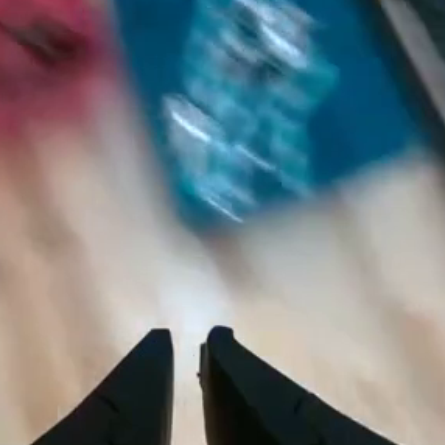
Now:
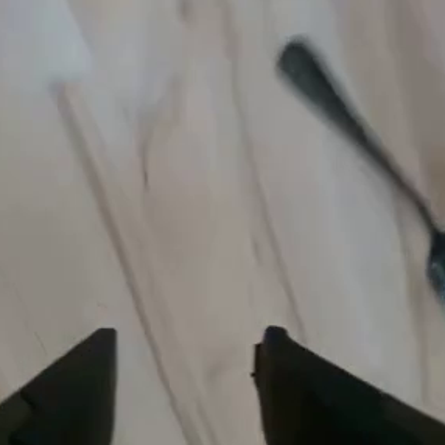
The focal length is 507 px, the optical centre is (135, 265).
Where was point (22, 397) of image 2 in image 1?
on the gripper
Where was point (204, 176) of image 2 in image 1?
out of view
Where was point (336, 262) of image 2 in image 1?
out of view
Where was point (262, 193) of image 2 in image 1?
out of view
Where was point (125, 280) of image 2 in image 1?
out of view
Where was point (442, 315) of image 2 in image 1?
out of view
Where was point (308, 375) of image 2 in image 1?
on the gripper
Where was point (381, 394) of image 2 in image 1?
on the gripper
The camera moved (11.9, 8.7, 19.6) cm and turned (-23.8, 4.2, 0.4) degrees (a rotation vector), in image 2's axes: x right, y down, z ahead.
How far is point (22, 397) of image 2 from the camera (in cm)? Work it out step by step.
In image 1: it moves with the camera, so can't triangulate
Estimated depth: about 7.3 cm
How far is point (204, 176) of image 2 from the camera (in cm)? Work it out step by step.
In image 1: out of view, so can't triangulate
Estimated depth: about 23.0 cm
